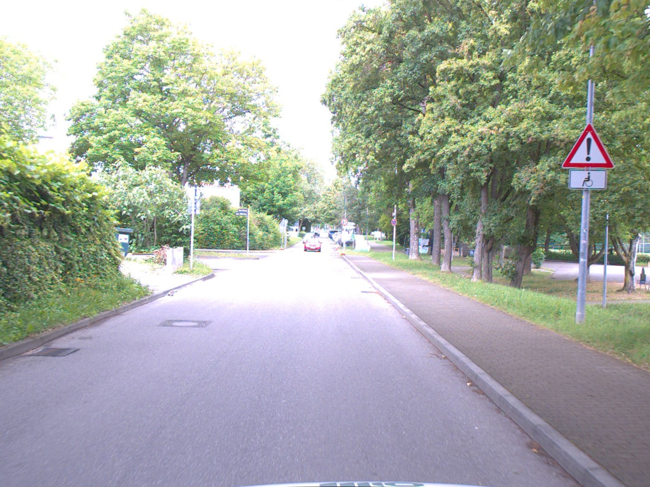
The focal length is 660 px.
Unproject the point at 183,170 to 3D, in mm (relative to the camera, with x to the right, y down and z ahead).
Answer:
(-9440, -4688, 44093)

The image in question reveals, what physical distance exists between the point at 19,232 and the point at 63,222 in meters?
1.85

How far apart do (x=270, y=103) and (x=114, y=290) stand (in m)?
28.2

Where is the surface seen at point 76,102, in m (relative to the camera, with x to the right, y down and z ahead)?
(-14.15, -7.68, 37.57)

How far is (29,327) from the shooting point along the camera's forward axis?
9.04 metres

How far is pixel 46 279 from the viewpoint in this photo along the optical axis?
11.0 metres

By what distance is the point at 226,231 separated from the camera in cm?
5341

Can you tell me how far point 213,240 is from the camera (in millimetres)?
52527

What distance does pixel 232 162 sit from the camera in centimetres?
3848

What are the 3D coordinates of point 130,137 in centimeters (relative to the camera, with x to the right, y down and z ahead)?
(-1042, -543, 3529)

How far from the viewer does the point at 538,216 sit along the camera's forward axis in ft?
71.6

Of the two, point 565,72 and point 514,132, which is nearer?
point 565,72

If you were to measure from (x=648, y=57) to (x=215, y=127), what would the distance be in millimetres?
32169

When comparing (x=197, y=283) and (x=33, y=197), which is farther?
(x=197, y=283)

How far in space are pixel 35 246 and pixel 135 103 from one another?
26.5 meters

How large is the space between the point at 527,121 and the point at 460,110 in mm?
6454

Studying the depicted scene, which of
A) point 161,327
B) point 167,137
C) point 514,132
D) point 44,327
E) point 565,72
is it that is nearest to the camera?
point 565,72

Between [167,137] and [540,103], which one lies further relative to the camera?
[167,137]

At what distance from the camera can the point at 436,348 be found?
9338 millimetres

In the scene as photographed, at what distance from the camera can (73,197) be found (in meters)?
12.1

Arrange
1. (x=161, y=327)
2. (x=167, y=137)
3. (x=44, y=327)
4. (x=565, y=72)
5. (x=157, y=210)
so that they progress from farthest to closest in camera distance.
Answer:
1. (x=167, y=137)
2. (x=157, y=210)
3. (x=161, y=327)
4. (x=44, y=327)
5. (x=565, y=72)

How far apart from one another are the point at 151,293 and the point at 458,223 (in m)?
14.4

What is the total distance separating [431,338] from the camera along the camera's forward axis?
1027 centimetres
